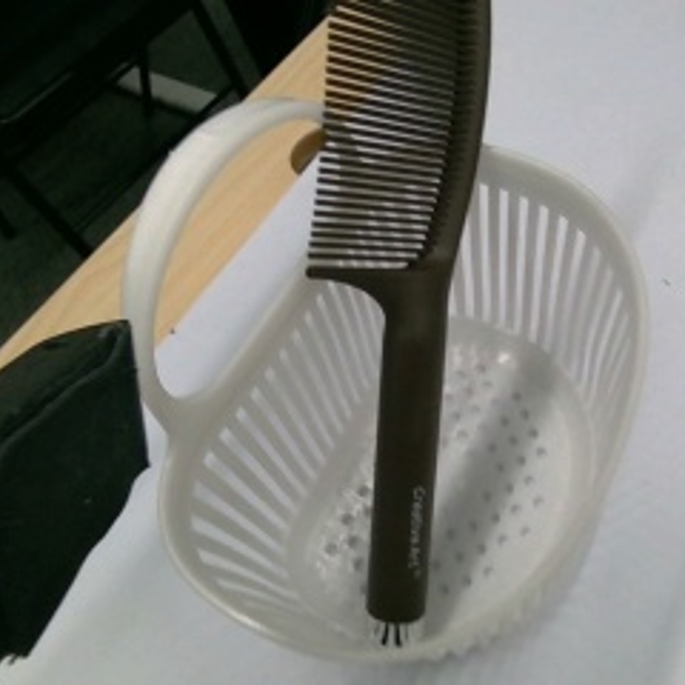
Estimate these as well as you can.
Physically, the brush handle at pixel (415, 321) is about 8.6 cm in length.
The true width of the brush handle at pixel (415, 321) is 1.5 cm.
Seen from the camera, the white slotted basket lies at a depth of 17.9 cm.
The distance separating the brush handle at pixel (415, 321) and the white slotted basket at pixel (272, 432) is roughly 5.5 cm.
